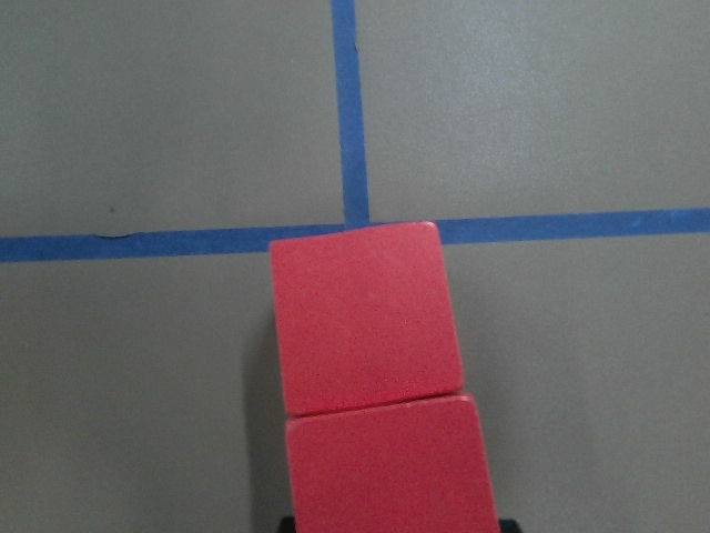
**Question:** With fingers that open to 10 centimeters, is the block at (366, 327) narrow enough for the gripper to close around it?
Options: Yes | No
**Answer:** Yes

**Question:** Should the blue tape grid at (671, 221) be slid right or left to be centred horizontally, assuming the camera doesn't move?
Options: right | left
**Answer:** left

**Question:** I need the image direction: is the blue tape grid up or down from the block at (366, 327) in this shot?
Options: up | down
**Answer:** up

**Question:** Could you check if the block at (366, 327) is to the left or right of the blue tape grid in this image?
Options: left | right
**Answer:** left

